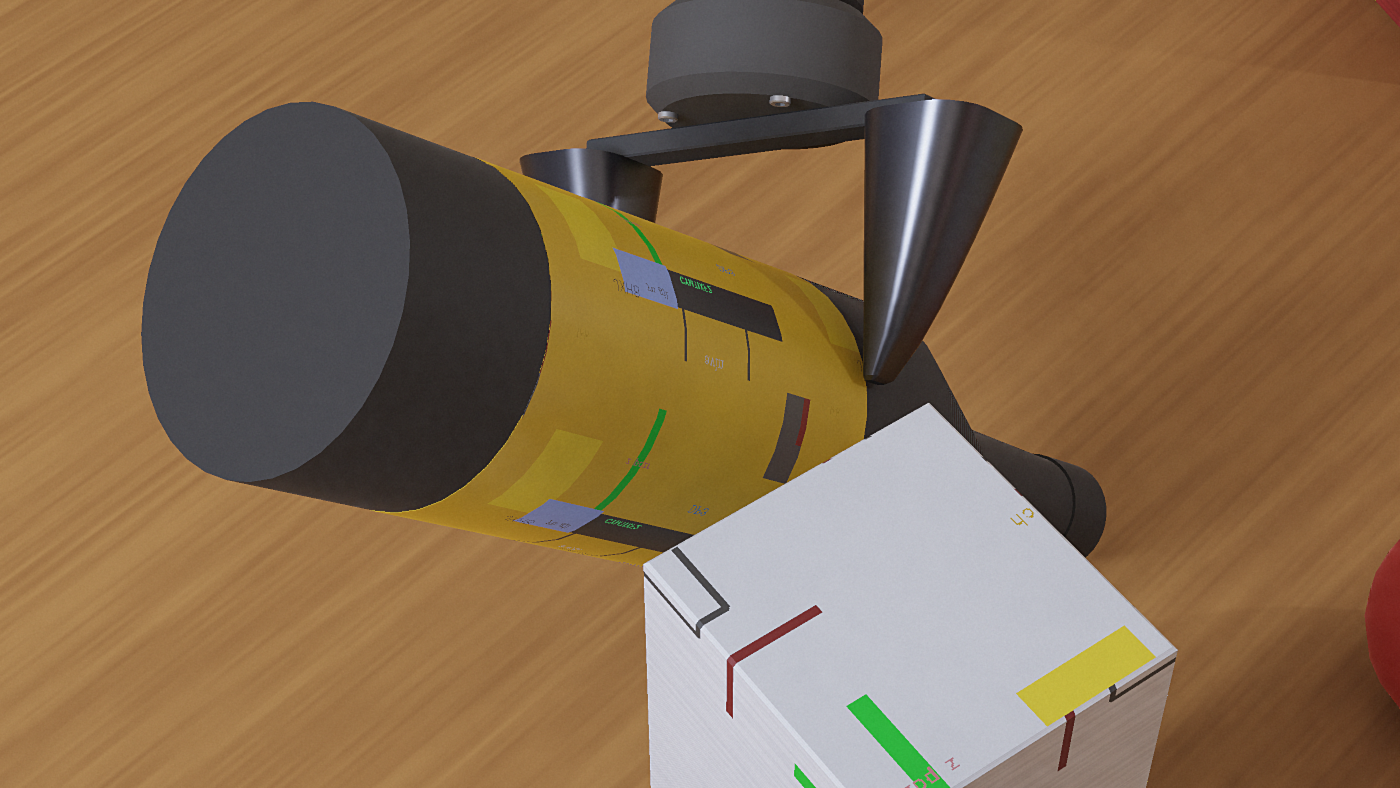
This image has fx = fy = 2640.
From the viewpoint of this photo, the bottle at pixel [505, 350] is 51.4 cm away.
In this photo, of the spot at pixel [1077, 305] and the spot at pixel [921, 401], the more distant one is the spot at pixel [1077, 305].
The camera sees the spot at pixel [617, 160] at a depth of 66.1 cm.
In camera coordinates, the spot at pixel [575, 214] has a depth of 54.7 cm.
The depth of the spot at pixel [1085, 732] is 50.4 cm.
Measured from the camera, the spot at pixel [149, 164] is 87.0 cm away.
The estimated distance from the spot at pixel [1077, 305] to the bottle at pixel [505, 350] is 35.1 cm.
